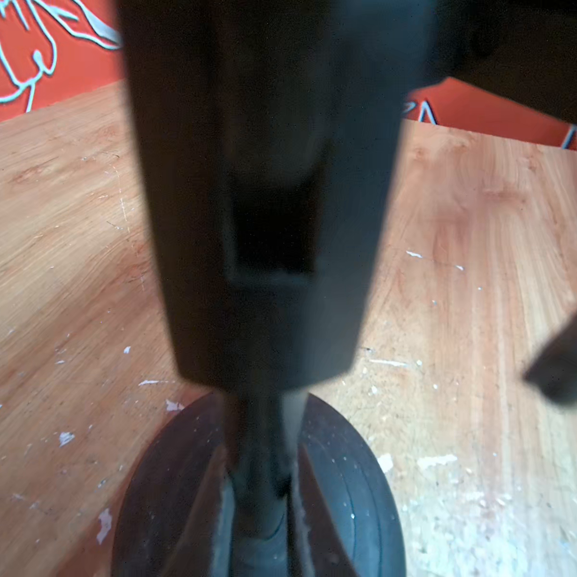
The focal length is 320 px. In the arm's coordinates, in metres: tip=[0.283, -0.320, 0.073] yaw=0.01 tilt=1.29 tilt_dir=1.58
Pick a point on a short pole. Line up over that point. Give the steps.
Short pole: at (261, 439)
Where the gripper would land: (260, 520)
Gap right in the image ≈ 0.001 m
Gap up in the image ≈ -0.009 m, ignoring height (the point only appears above the landing spot because of the viewpoint)
Image right, in the arm's axes = (cos(yaw), sin(yaw)) = (cos(0.01), sin(0.01)) = (1.000, 0.010)
Image up, in the arm's axes = (-sin(yaw), cos(yaw)) = (-0.010, 1.000)
Move = gap right × image right + gap up × image up = 0.001 × (1.000, 0.010) + (-0.009) × (-0.010, 1.000) = (0.001, -0.009) m
Target = tip + move = (0.283, -0.320) + (0.001, -0.009) = (0.284, -0.329) m
Length of the move = √(0.001² + (-0.009)²) = 0.009 m
Lined up already (within 0.02 m)? 0.009 < 0.02, so yes
